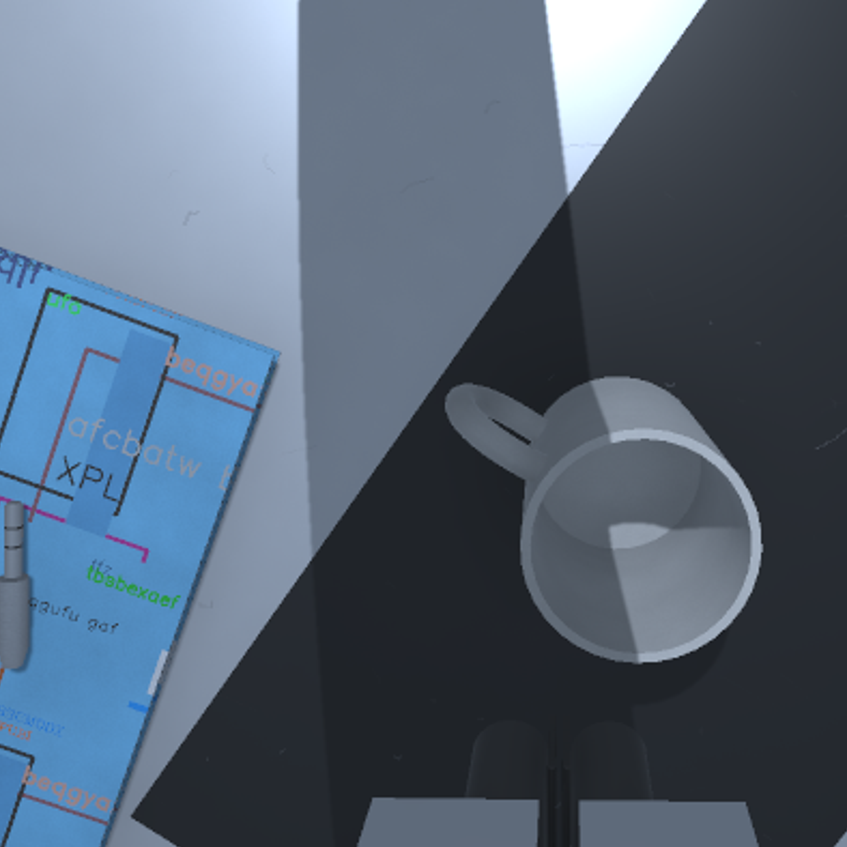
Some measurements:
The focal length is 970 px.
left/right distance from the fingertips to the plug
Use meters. 0.210 to the left
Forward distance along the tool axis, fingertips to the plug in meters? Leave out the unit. 0.214
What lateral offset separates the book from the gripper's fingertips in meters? 0.179 to the left
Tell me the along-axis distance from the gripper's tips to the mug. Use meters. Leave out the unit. 0.235
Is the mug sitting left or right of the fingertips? right
